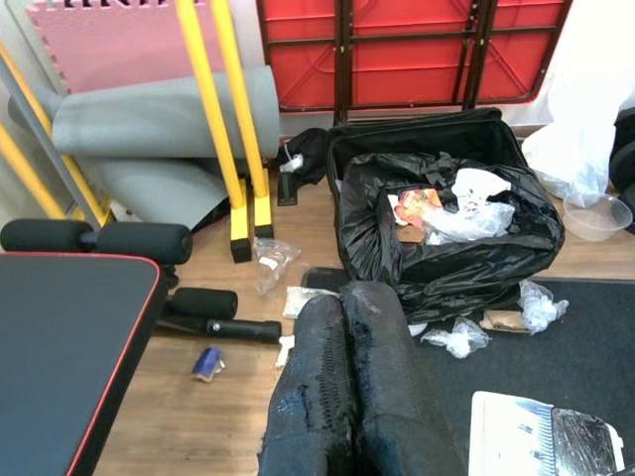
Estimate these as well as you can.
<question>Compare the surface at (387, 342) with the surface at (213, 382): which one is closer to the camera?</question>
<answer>The surface at (387, 342)</answer>
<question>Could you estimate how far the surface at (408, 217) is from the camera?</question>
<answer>Around 1032 mm</answer>
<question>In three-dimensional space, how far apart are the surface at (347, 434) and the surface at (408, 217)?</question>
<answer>Around 998 mm</answer>
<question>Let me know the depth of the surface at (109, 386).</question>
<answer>Around 409 mm</answer>
